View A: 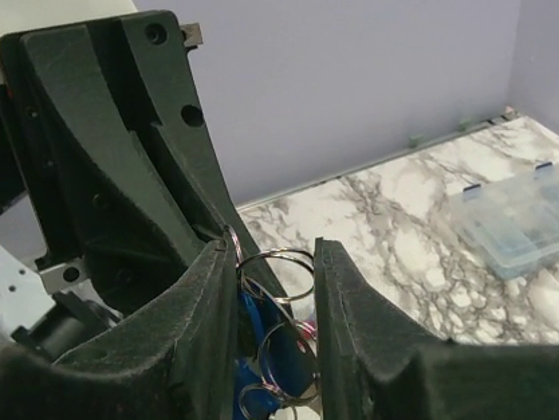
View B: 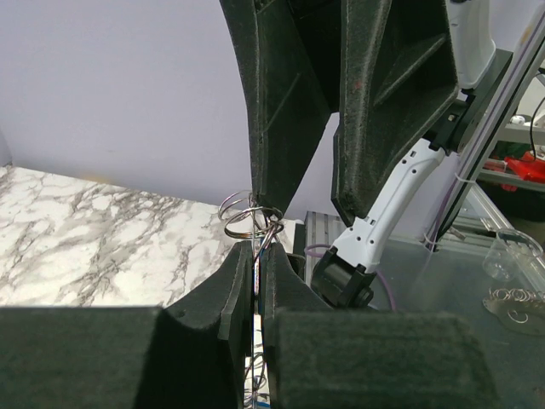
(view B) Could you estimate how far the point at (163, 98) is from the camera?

Around 0.701 m.

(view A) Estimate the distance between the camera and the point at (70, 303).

The depth is 0.504 m.

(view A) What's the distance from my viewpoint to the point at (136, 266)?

I'd say 0.196 m.

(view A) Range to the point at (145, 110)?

It's roughly 0.184 m from the lens.

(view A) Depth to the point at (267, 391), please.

Roughly 0.156 m.

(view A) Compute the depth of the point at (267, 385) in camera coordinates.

The camera is 0.156 m from the point at (267, 385).

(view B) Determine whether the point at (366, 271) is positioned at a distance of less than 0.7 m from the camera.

Yes

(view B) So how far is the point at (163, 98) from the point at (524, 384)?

My estimate is 0.838 m.

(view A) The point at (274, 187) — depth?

Looks like 0.881 m.

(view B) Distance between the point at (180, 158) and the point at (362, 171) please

About 0.724 m.

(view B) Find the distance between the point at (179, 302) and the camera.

Estimated at 0.081 m.

